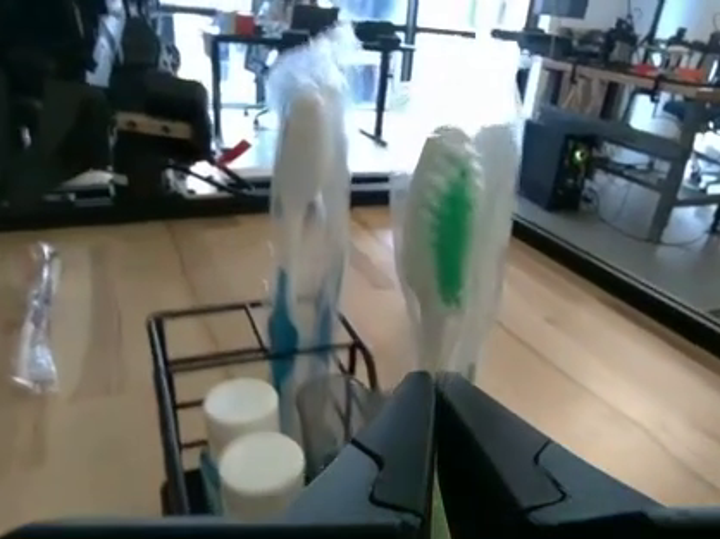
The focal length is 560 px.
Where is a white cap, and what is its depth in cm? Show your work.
Position in the image: (260, 465)
Endpoints: (221, 477), (302, 477)
Span in pixels = 302 - 221 = 81 px
True span: about 2.1 cm
Distance = focal length * true span / span in pixels = 560 * 2.1 / 81 = 14.5 cm
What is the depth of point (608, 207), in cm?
337.1
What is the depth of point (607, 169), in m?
3.354
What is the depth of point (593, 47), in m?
3.490
